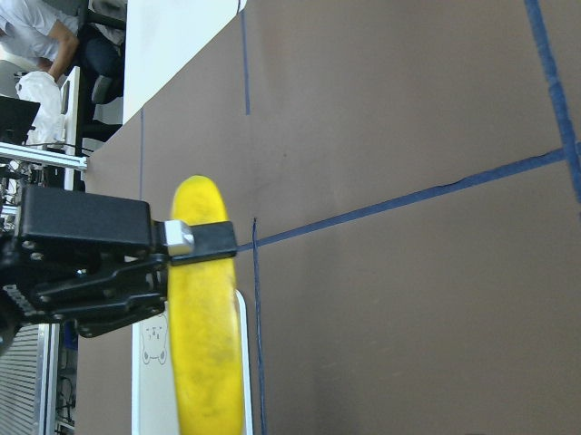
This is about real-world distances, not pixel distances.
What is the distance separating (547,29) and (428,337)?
284 mm

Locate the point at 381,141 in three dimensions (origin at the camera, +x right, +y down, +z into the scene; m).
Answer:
(0.098, -0.081, 0.456)

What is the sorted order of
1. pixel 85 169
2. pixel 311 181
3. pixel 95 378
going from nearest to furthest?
pixel 311 181, pixel 95 378, pixel 85 169

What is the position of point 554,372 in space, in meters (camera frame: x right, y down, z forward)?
(0.197, 0.117, 0.314)

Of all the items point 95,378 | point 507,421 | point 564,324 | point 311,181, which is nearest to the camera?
point 564,324

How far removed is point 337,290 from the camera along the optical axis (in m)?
0.48

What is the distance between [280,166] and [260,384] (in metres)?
0.30

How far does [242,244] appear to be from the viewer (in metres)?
0.63

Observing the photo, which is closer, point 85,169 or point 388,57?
point 388,57

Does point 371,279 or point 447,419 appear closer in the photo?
point 447,419

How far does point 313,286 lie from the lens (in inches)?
20.02

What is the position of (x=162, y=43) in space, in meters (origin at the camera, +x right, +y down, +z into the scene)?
(-0.342, -0.458, 1.108)

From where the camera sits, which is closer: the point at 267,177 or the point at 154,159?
the point at 267,177

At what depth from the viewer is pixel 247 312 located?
0.60m

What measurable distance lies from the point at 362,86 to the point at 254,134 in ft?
0.68

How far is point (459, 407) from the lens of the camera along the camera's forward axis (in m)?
0.36

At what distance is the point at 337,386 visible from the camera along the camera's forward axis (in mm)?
466

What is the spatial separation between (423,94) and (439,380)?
0.28 metres

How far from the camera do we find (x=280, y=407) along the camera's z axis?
1.739 ft

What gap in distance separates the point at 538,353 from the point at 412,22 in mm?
341

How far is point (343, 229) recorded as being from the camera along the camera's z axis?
0.48 meters

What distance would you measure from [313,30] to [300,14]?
0.147 feet

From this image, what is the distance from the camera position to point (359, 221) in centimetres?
46.7
